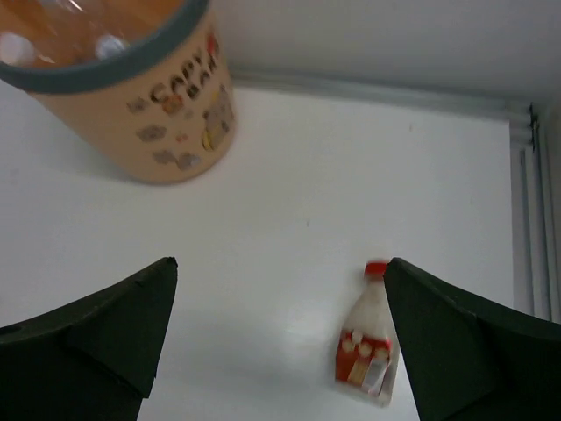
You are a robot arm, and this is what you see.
distance left right from fingers to the white cap at (18, 52)? A rough figure will do.

Estimate: 258 mm to the left.

Distance from the jaw tips to the white cap at (18, 52) along the approach axis? A rough figure will do.

Around 262 mm forward.

